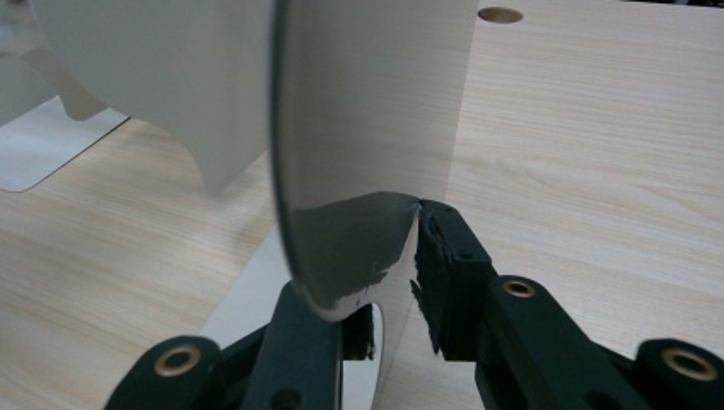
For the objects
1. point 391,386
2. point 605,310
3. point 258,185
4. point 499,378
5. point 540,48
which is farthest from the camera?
point 540,48

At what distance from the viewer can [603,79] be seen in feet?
1.025

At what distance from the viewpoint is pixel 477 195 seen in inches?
8.69

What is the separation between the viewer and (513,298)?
0.068 meters

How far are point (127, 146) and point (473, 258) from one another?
273 millimetres

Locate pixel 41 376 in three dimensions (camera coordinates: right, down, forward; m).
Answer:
(-0.134, 0.072, 0.154)

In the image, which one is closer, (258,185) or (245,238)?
(245,238)

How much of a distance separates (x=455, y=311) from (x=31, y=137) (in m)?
0.337

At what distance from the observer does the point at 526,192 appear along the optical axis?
0.222 m

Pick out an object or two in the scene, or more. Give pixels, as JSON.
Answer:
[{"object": "end panel", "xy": [376, 103]}]

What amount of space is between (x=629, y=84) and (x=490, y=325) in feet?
1.082

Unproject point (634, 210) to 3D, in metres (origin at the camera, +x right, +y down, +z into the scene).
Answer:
(0.156, 0.004, 0.210)

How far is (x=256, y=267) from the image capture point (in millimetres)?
189

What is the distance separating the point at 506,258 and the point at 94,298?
20.5cm

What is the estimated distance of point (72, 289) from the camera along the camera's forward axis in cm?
18.3

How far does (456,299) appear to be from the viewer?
0.077m

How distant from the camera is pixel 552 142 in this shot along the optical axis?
10.00 inches

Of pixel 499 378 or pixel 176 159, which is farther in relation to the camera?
pixel 176 159
